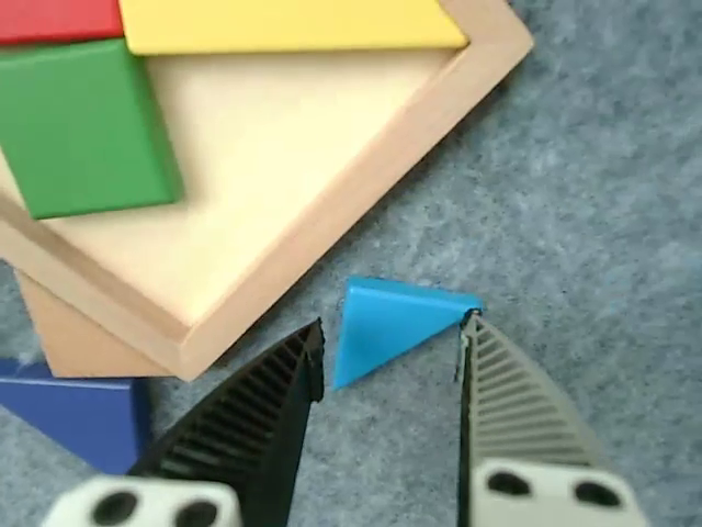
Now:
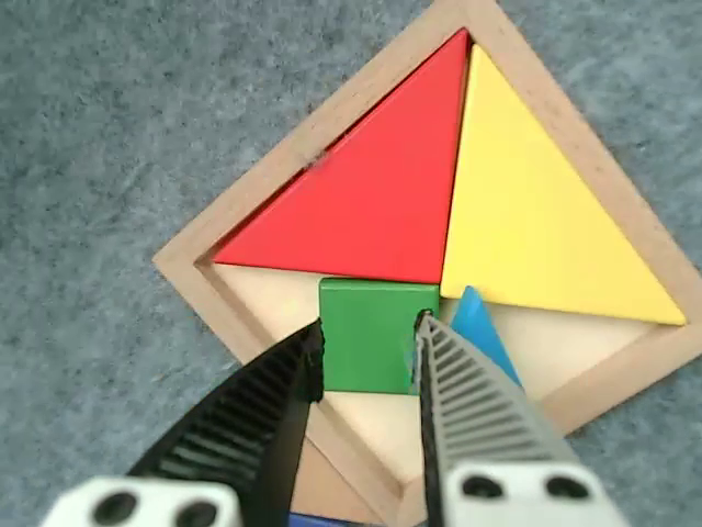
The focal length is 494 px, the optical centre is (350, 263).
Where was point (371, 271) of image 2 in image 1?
[28, 33]
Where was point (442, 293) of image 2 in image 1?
[133, 51]
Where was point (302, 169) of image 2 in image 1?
out of view
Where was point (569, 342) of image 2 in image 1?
[336, 105]
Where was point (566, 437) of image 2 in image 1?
[363, 236]
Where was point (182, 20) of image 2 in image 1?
out of view
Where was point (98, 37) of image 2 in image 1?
out of view
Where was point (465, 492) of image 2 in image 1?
on the gripper
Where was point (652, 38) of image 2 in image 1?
out of view
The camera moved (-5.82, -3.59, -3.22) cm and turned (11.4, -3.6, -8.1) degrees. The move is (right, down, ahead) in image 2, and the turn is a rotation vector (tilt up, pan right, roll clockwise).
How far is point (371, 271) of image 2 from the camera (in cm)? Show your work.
Match in image 1: (28, 33)
Lens distortion: small
Without the rotation = (28, 33) rotated by (-11.4, 3.6, 8.1) degrees = (117, 114)
Disparity in x = 117 - 371 = -254 px
Pixels from centre = 117 - 350 = -233 px
Depth = (focal length * move right - pixels from centre * move ahead) / disparity = (494 * (-5.82) - (-233) * (-3.22)) / (-254) = (-2875.08 - 750.26) / (-254) = -3625.34 / (-254) = 14.3 cm
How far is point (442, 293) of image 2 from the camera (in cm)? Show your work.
Match in image 1: (133, 51)
Lens distortion: small
Without the rotation = (133, 51) rotated by (-11.4, 3.6, 8.1) degrees = (204, 139)
Disparity in x = 204 - 442 = -238 px
Pixels from centre = 204 - 350 = -146 px
Depth = (focal length * move right - pixels from centre * move ahead) / disparity = (494 * (-5.82) - (-146) * (-3.22)) / (-238) = (-2875.08 - 470.12) / (-238) = -3345.2 / (-238) = 14.1 cm
